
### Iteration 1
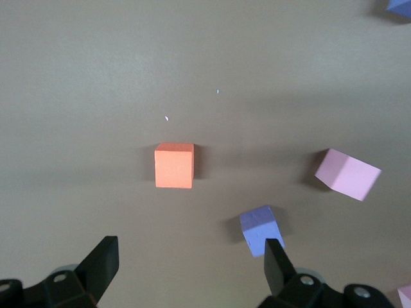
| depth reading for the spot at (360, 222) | 49.5 cm |
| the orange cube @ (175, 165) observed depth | 40.2 cm |
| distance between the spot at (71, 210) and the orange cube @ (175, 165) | 25.4 cm |
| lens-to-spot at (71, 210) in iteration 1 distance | 49.1 cm |

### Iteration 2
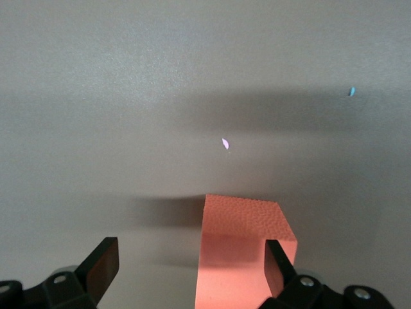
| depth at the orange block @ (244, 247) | 15.5 cm |

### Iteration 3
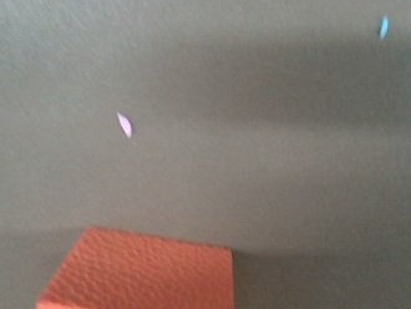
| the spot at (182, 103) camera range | 18.3 cm |

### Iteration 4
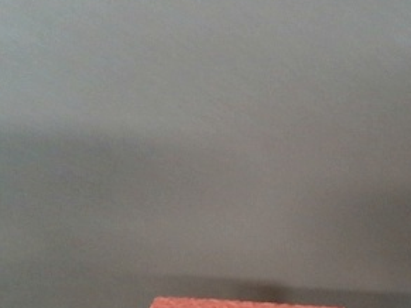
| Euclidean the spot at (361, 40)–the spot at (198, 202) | 8.4 cm |
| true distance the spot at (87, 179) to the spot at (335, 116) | 9.5 cm |
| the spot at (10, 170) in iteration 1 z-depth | 46.8 cm |
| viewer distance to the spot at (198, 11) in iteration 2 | 17.4 cm |
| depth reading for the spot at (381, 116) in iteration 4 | 19.9 cm |
